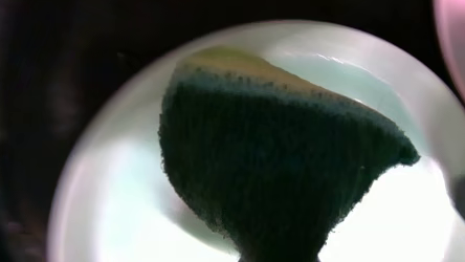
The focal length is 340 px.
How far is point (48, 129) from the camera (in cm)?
13.3
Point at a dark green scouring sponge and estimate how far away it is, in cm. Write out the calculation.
Pixel: (280, 150)
Edges: (196, 214), (322, 88)
Apparent size = √((322 − 196)² + (214 − 88)²) = 178 px
Physical size ≈ 4.2 cm
Depth = focal length × physical size ÷ apparent size = 340 × 4.2 ÷ 178 = 8.0 cm
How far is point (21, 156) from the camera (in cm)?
13.3
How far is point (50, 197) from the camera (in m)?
0.14
